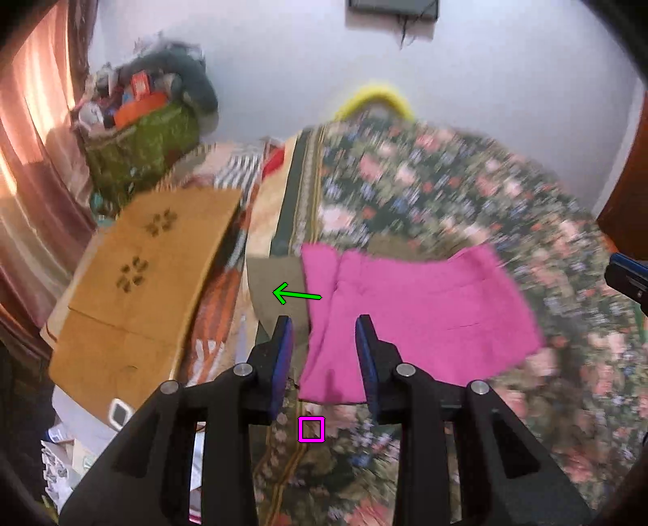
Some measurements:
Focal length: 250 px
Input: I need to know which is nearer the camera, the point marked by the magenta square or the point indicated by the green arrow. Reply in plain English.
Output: That's the point marked by the magenta square.
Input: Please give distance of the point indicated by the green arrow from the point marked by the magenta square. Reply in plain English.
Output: I'd say 5.9 inches.
